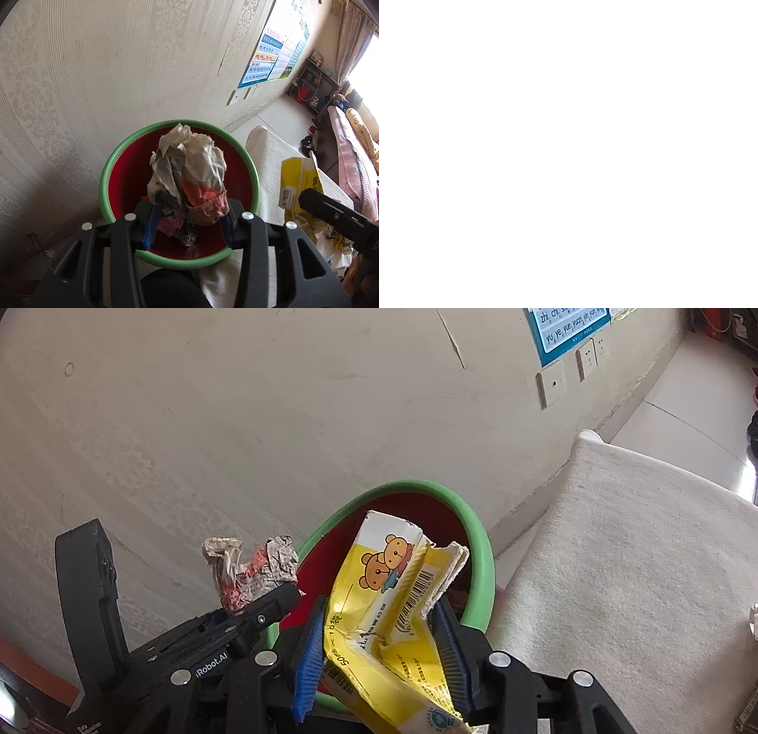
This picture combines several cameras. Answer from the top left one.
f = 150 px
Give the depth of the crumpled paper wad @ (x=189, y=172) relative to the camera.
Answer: 0.08m
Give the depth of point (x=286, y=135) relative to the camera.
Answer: 1.20m
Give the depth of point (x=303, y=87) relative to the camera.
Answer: 1.69m
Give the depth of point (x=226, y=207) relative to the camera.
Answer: 0.08m
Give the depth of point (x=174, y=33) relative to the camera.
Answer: 0.22m
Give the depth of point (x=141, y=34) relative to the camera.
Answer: 0.19m
